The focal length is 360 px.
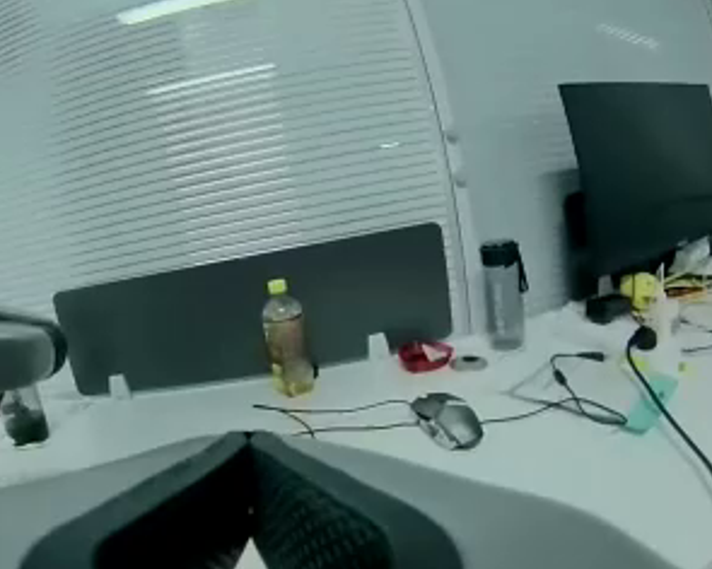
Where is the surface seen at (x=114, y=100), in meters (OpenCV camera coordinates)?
(-0.485, -0.392, 0.587)

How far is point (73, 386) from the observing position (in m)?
0.622

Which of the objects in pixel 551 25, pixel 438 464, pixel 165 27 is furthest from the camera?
pixel 551 25

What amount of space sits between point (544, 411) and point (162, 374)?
66.7 cm

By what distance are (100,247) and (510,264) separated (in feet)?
2.674

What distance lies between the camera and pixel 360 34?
0.690 metres

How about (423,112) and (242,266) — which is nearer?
(242,266)

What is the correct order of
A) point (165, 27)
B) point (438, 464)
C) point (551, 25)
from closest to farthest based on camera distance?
point (438, 464), point (165, 27), point (551, 25)

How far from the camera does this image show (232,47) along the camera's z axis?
632mm

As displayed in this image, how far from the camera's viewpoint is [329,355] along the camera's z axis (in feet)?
2.399

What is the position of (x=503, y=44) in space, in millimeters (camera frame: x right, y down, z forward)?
(369, -535, 757)

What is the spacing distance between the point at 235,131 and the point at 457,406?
0.621 metres

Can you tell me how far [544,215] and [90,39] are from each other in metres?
1.102

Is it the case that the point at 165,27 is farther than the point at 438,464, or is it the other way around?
the point at 165,27

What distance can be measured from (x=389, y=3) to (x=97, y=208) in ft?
2.577

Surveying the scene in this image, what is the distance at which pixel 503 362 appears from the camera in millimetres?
677

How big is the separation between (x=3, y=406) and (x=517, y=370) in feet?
2.959

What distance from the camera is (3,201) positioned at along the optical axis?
0.549 meters

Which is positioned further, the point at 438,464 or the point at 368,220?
the point at 368,220

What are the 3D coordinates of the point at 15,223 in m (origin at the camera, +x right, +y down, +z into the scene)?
(-0.738, -0.129, 0.565)

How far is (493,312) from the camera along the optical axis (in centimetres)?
71.8

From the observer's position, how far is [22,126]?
1.758ft

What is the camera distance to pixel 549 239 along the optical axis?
0.847m
